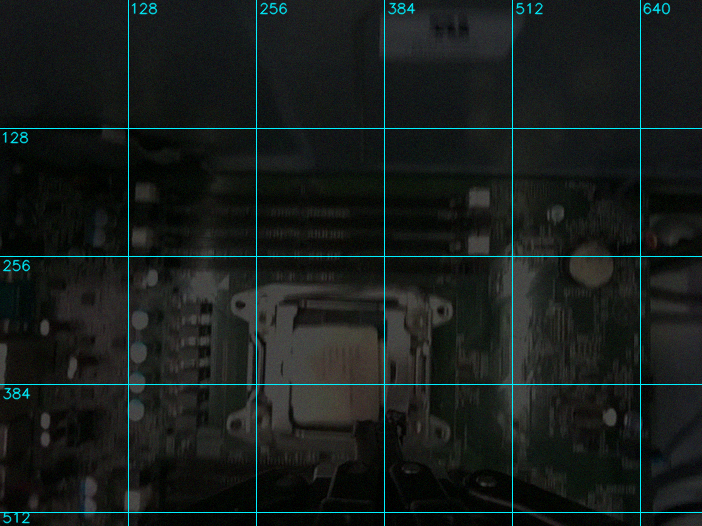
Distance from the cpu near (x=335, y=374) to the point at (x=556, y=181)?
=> 0.137 metres
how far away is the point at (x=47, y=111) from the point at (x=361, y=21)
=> 0.120 metres
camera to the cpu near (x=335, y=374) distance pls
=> 0.195 metres
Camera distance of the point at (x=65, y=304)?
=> 0.209 metres
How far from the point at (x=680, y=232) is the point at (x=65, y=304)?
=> 0.306 metres
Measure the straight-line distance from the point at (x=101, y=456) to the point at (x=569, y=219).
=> 0.249 metres
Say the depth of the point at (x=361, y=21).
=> 0.093 metres
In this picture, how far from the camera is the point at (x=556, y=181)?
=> 0.204 metres
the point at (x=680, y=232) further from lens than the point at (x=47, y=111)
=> yes
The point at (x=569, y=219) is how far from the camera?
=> 0.204 metres
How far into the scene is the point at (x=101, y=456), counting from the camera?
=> 0.205 metres
